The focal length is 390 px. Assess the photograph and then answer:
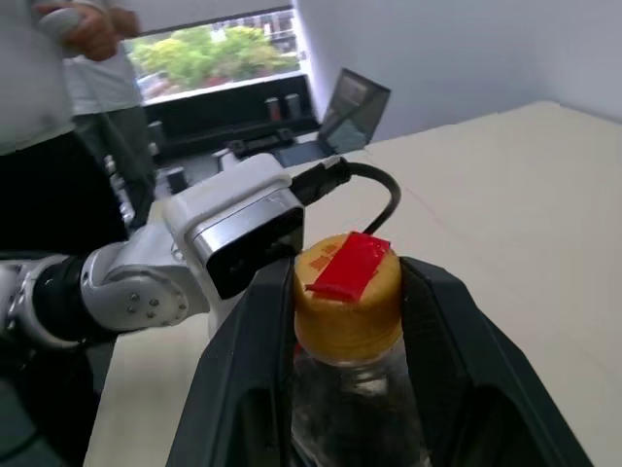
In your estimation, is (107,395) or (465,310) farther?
(107,395)

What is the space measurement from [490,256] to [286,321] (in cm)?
39.2

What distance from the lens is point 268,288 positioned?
77mm

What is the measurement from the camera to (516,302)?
35.2 cm

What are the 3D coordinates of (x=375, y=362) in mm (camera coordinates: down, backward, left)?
(34, -101, -18)

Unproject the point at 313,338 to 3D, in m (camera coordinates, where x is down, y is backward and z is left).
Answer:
(0.025, -0.093, -0.001)

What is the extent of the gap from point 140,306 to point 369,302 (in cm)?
18.0

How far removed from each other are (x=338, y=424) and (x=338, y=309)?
46 mm

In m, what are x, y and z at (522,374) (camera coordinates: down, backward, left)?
(0.023, -0.061, -0.035)

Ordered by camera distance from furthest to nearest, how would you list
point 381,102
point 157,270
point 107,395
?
1. point 381,102
2. point 107,395
3. point 157,270

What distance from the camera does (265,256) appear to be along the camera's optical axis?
139mm

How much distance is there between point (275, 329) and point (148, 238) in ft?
0.620

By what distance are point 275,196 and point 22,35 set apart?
640 mm

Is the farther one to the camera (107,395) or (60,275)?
(107,395)

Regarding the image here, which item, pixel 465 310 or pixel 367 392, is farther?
pixel 367 392

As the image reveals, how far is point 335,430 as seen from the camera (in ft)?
0.367

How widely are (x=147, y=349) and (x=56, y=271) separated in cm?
16.7

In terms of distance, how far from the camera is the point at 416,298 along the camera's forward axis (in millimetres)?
83

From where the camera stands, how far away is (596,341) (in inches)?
12.02

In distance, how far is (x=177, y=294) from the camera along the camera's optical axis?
220mm

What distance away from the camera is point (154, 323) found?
233 millimetres

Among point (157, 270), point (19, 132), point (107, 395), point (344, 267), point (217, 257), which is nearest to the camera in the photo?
point (344, 267)

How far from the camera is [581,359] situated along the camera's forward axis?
0.969 feet
